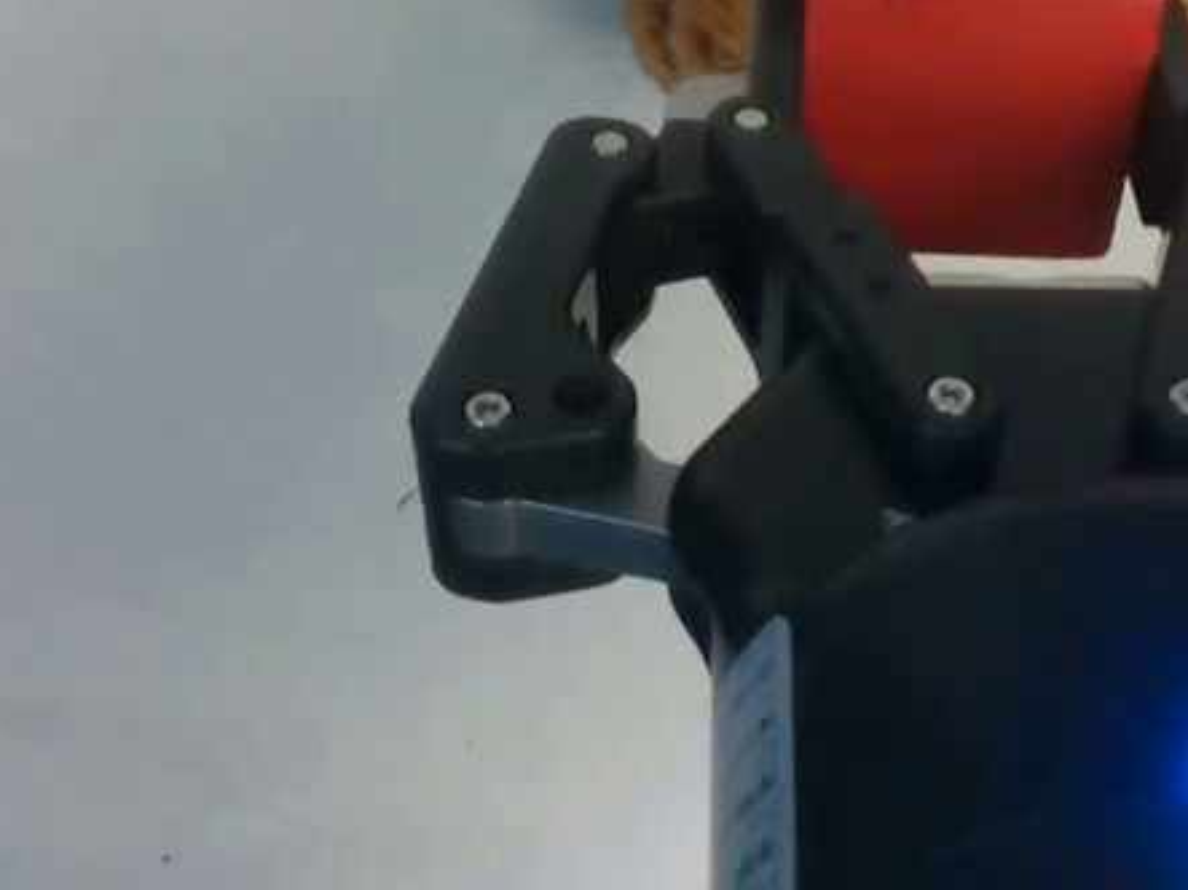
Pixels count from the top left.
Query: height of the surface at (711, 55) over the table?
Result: 5.5 cm
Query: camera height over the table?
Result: 38.6 cm
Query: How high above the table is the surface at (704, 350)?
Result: 0.0 cm
